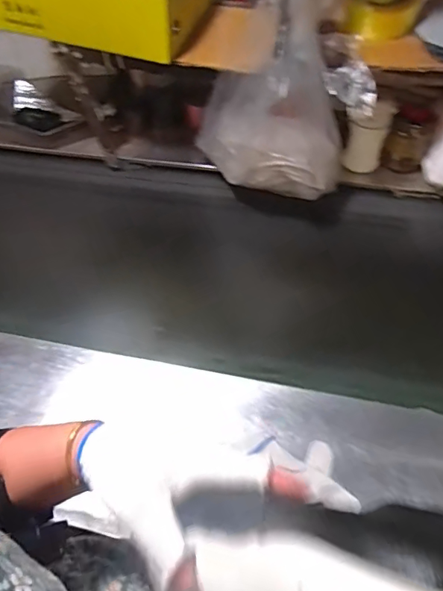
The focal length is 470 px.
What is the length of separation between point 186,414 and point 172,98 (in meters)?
0.69

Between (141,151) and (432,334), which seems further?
(141,151)

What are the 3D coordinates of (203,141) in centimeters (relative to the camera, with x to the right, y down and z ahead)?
(-3.7, -30.8, 91.5)

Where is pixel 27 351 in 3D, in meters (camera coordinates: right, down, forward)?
(-0.281, 0.080, 0.682)

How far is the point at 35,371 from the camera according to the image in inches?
26.16

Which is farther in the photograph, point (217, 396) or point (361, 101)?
point (361, 101)

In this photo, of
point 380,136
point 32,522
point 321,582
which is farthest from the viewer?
point 380,136

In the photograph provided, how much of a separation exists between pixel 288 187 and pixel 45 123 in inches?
23.50

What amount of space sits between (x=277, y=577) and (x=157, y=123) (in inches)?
37.91

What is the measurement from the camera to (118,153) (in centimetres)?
104.4

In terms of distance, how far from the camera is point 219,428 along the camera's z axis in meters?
0.65

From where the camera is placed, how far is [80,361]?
68.3cm

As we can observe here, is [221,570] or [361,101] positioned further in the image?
[361,101]

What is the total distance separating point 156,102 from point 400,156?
535mm

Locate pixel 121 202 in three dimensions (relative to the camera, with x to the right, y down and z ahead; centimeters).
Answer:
(-20.6, -19.2, 94.5)

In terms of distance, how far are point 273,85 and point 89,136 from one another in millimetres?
535

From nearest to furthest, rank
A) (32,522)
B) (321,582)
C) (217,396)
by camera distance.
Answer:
(321,582)
(32,522)
(217,396)

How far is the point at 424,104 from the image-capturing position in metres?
1.00

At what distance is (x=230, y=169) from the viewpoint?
860mm

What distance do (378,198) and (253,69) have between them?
0.39 metres

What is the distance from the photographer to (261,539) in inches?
11.74

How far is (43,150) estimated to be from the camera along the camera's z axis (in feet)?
3.35

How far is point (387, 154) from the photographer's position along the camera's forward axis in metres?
0.98
